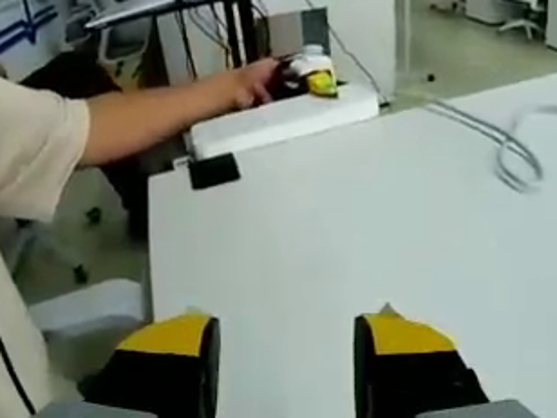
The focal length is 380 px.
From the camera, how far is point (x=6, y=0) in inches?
76.5
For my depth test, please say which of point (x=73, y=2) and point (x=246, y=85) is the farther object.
point (x=73, y=2)
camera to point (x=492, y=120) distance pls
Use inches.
15.6
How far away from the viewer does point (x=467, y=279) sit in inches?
9.4
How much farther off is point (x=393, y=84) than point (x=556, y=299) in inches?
67.7
